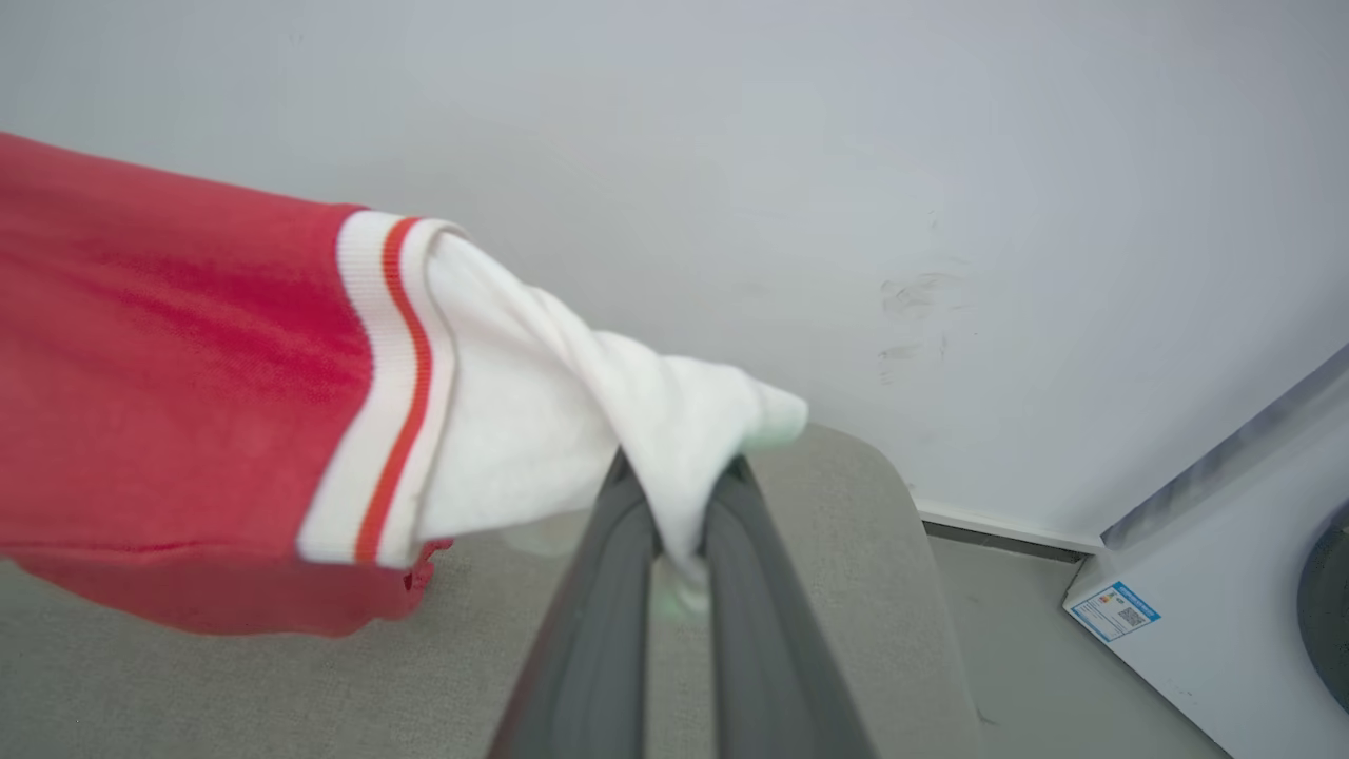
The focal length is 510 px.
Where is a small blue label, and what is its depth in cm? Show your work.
Position in the image: (1112, 612)
Edges: (1089, 627), (1141, 599)
Apparent span = √((1141 - 1089)² + (627 - 599)²) = 59 px
Actual span ≈ 9.3 cm
Distance from the camera = focal length × actual span / apparent span = 510 × 9.3 / 59 = 80.4 cm
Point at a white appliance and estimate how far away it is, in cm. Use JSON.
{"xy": [1183, 597], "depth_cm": 70.0}
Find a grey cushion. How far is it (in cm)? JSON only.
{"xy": [119, 686], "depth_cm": 28.4}
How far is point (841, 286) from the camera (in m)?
0.62
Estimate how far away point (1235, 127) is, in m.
0.46
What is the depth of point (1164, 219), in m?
0.52
